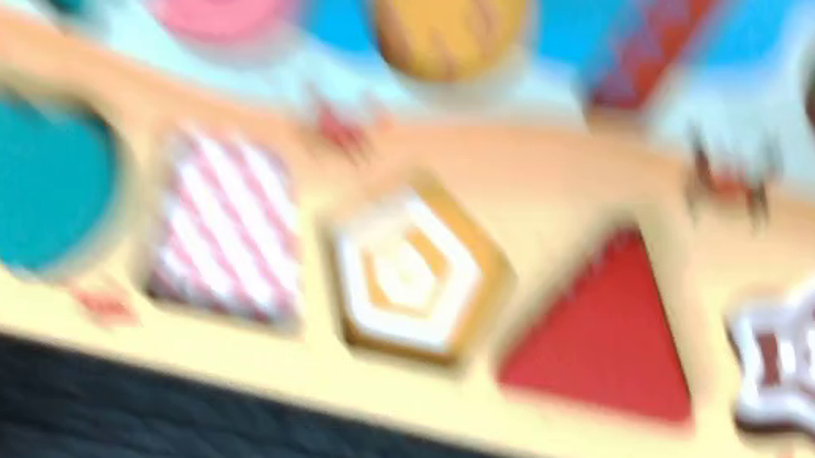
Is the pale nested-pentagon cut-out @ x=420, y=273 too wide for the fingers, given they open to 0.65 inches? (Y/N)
Y
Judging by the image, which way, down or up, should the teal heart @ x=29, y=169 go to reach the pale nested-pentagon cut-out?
Down
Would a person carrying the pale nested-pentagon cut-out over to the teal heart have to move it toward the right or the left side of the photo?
Left
